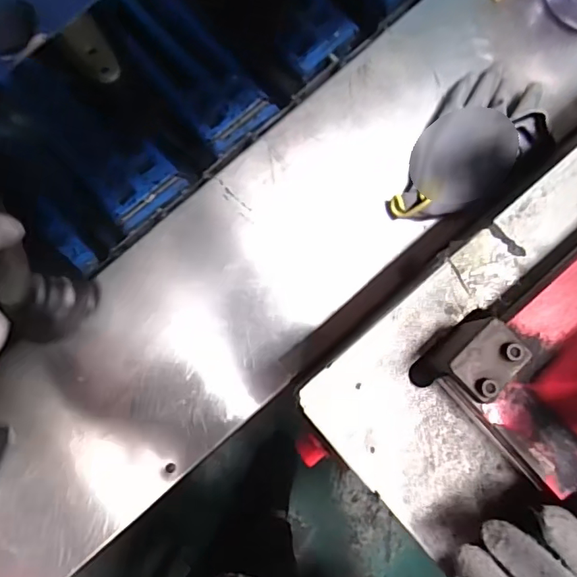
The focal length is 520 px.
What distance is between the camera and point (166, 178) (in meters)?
0.62

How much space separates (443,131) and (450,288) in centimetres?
23.5

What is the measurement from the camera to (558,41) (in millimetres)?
609

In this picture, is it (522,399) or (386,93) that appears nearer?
(522,399)

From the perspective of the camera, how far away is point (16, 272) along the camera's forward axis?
1.487 ft

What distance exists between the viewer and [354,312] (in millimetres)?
569

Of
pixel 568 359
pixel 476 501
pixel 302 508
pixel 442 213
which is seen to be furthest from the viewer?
pixel 302 508

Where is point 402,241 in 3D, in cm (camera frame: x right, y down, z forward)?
(12.6, -5.2, 57.9)

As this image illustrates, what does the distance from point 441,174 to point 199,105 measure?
304mm

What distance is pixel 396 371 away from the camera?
1.324 feet

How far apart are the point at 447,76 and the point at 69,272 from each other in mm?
473

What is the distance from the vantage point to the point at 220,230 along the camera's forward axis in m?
0.59

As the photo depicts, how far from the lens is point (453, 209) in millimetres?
553

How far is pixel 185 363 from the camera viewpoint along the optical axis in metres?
0.56

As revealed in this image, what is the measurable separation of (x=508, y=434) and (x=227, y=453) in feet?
3.03

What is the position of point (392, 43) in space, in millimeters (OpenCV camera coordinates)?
(121, -285, 609)

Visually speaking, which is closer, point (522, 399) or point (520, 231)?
point (522, 399)

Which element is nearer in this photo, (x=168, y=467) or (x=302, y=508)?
(x=168, y=467)

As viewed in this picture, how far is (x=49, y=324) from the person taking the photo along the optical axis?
0.51 m

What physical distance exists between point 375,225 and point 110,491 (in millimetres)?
405

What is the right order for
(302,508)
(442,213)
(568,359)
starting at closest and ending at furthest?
(568,359)
(442,213)
(302,508)

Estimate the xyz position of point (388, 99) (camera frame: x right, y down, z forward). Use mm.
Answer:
(114, -215, 594)

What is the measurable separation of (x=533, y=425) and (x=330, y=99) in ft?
1.34
